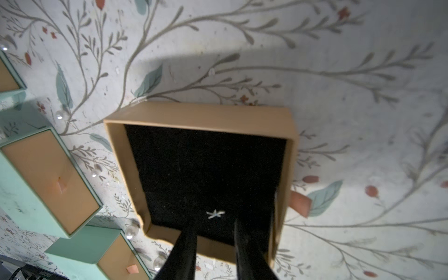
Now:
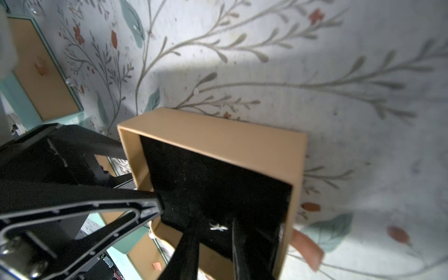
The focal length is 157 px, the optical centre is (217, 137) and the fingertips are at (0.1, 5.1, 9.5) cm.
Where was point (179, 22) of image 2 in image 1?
out of view
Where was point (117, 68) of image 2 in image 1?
[99, 35]
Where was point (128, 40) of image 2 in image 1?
[124, 2]
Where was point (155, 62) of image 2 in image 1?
[161, 35]
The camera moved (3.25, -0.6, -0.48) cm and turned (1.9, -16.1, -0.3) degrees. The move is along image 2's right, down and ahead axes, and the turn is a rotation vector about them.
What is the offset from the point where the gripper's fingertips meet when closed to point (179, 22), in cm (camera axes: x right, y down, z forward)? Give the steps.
In image 1: out of view, so can't triangulate
Depth by eye ~ 7.7 cm
Right of the camera ~ -1.9 cm
Down from the camera ~ -5.3 cm
Offset = (right, down, depth) - fingertips = (-1.9, -5.3, 7.7) - (0.1, 5.1, 9.5) = (-2.0, -10.4, -1.8) cm
Between the fingers? no
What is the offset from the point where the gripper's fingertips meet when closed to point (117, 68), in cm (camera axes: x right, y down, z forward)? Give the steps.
In image 1: (99, 35)
Lens distortion: small
With the camera's turn undone = (99, 35) rotated by (-1.9, 16.1, 0.3) degrees = (159, 56)
Disparity in x = 159 - 117 = 42 px
Pixels from centre = 159 - 217 = -58 px
Depth = (focal length * move right - pixels from centre * move ahead) / disparity = (157 * 3.25 - (-58) * (-0.48)) / 42 = (510.25 - 27.84) / 42 = 482.41 / 42 = 11.5 cm
Right of the camera ~ -7.3 cm
Down from the camera ~ -4.7 cm
Offset = (right, down, depth) - fingertips = (-7.3, -4.7, 11.5) - (0.1, 5.1, 9.5) = (-7.4, -9.8, 2.0) cm
Between the fingers? no
